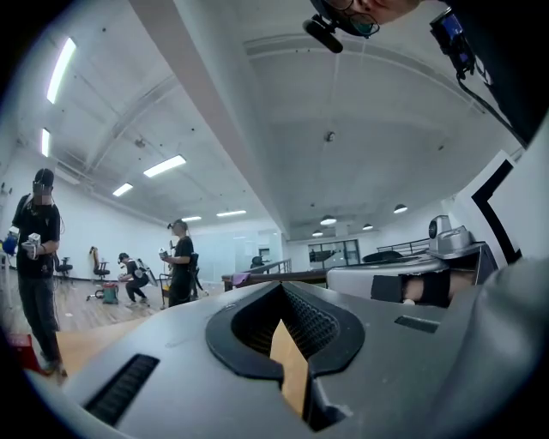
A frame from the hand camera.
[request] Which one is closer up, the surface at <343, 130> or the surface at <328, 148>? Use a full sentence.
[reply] Looking at the surface at <343, 130> and the surface at <328, 148>, the camera sits closer to the surface at <343, 130>.
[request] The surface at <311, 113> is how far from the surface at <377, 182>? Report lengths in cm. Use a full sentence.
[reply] A straight line from the surface at <377, 182> to the surface at <311, 113> would be 384 cm long.
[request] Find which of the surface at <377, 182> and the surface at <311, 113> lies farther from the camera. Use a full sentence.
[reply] Comparing the surface at <311, 113> and the surface at <377, 182>, the more distant object is the surface at <377, 182>.
